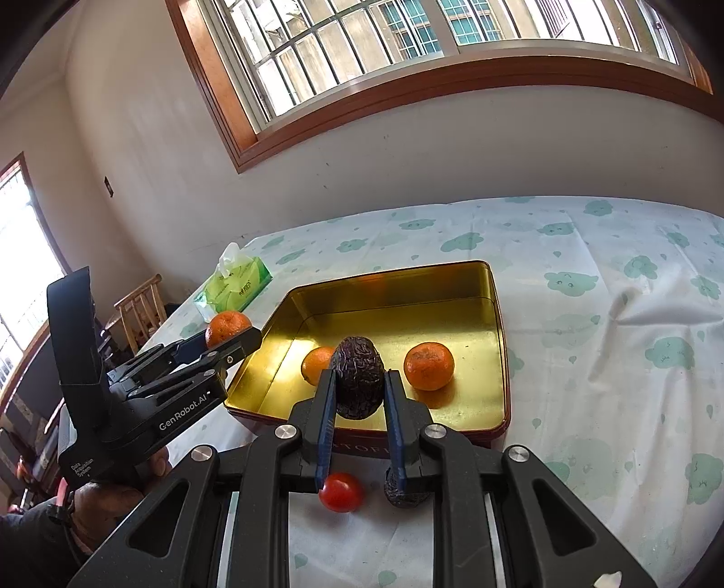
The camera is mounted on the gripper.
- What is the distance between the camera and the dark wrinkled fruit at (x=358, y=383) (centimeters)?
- about 11.3 cm
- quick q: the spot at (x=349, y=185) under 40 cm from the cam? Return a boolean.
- false
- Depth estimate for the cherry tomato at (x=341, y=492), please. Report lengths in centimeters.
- about 15.7 cm
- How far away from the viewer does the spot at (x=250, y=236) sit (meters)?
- about 1.063 m
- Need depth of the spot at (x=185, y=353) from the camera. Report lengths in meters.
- about 0.196 m
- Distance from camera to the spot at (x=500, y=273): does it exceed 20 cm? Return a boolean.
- true
